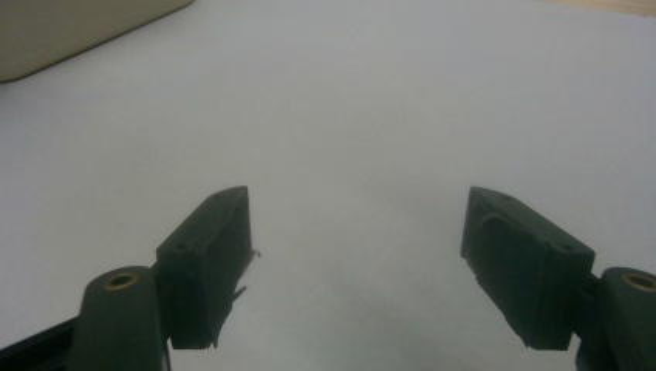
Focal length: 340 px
Between the tray seen at x=76, y=30 and pixel x=341, y=240, the more distant from the lens is the tray seen at x=76, y=30.
Weighing pixel x=299, y=317 against pixel x=407, y=25 for camera distance, the nearer is pixel x=299, y=317.
The distance from pixel x=594, y=98 to the tray seen at x=76, y=30 is 472 millimetres.
In camera coordinates, pixel x=155, y=98 has a depth of 289 millimetres.
Measured from the camera, pixel x=382, y=124 is 235 millimetres away.
Pixel x=565, y=181 has a depth from the camera of 187 millimetres.
